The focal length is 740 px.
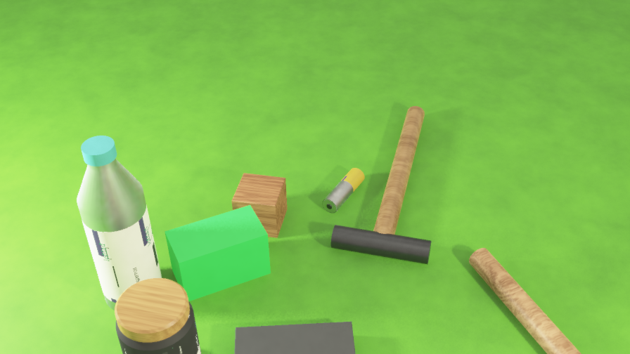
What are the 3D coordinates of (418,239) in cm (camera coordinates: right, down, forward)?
(11.6, 6.9, 82.9)

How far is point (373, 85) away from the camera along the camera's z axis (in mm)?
1122

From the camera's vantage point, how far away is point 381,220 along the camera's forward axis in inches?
33.66

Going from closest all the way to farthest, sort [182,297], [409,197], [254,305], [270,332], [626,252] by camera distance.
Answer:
[182,297] → [270,332] → [254,305] → [626,252] → [409,197]

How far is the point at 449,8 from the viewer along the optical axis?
131.3 centimetres

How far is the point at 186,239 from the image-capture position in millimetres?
783

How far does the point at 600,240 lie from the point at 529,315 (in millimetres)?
174

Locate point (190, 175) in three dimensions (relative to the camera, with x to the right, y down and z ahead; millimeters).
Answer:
(-161, -2, 962)

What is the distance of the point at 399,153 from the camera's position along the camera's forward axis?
952 mm

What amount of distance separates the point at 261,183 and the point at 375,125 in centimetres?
24.3

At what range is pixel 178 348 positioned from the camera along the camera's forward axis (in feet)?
1.99

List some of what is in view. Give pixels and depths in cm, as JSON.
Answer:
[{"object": "battery", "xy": [343, 190], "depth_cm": 90.4}, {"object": "jar", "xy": [156, 319], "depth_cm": 59.3}, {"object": "block", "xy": [219, 252], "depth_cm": 77.3}, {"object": "bottle", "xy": [115, 220], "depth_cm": 70.2}]

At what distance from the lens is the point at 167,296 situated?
612mm

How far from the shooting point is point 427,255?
817 mm

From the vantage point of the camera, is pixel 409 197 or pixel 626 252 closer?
pixel 626 252

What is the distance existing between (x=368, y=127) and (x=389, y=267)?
269 millimetres

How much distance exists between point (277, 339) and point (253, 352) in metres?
0.03

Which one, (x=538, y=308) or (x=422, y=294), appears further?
(x=422, y=294)
